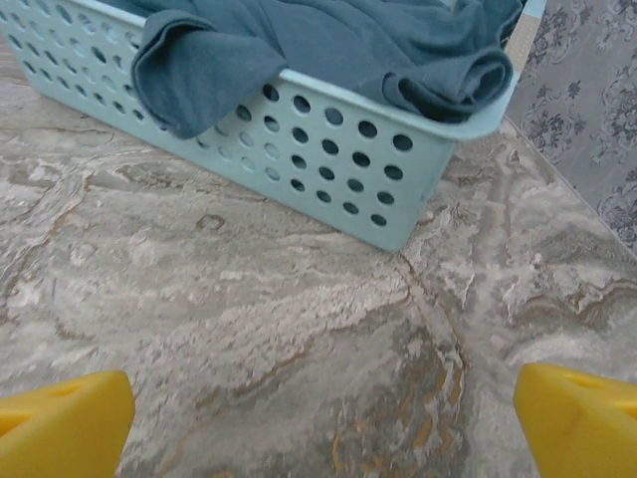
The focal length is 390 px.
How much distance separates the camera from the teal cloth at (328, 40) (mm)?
Roughly 205mm.
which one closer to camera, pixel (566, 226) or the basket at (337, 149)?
The basket at (337, 149) is nearer.
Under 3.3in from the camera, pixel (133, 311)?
Nope
